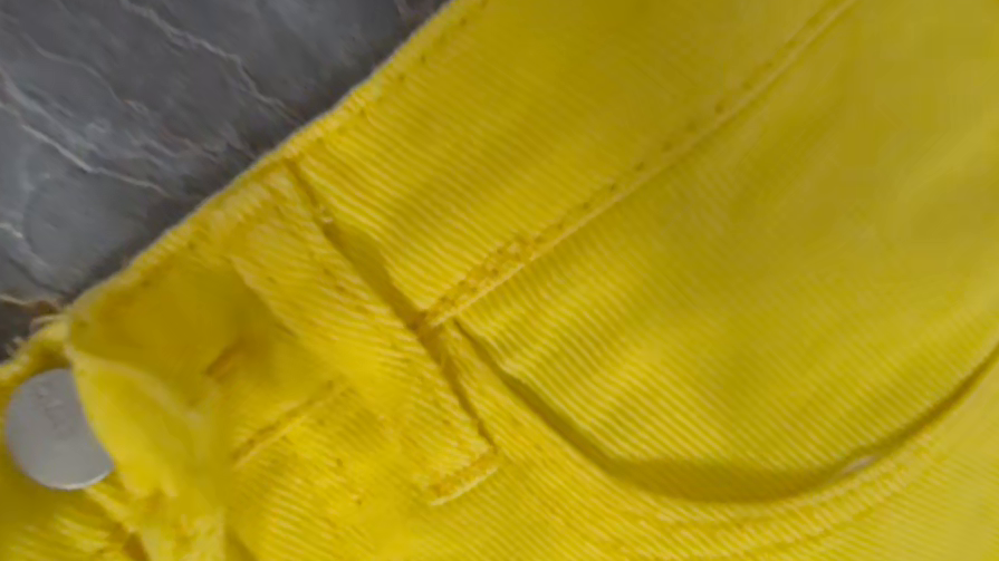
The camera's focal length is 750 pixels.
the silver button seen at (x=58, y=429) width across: 1.2 centimetres
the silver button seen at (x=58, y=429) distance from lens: 10.8 centimetres
